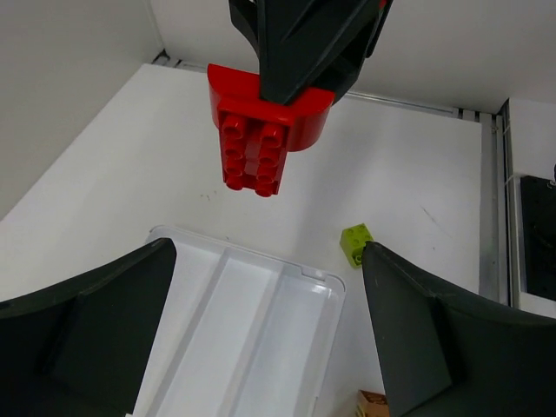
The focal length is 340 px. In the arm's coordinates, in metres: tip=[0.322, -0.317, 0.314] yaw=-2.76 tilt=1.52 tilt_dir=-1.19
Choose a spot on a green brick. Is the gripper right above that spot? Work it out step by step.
Green brick: at (354, 238)
Going straight down, the gripper lands at: (287, 379)
Error right in the picture ≈ 0.089 m
Error up in the picture ≈ 0.160 m
Picture right, in the arm's axes = (cos(yaw), sin(yaw)) = (cos(-2.76), sin(-2.76)) = (-0.928, -0.372)
Picture up, in the arm's axes = (-sin(yaw), cos(yaw)) = (0.372, -0.928)
Move = error right · picture right + error up · picture up = 0.089 · (-0.928, -0.372) + 0.160 · (0.372, -0.928) = (-0.023, -0.182) m
Target = tip + move = (0.322, -0.317) + (-0.023, -0.182) = (0.299, -0.499) m
Distance to move = √((-0.023)² + (-0.182)²) = 0.183 m
Lined up (within 0.02 m)? 0.183 ≥ 0.02, so no
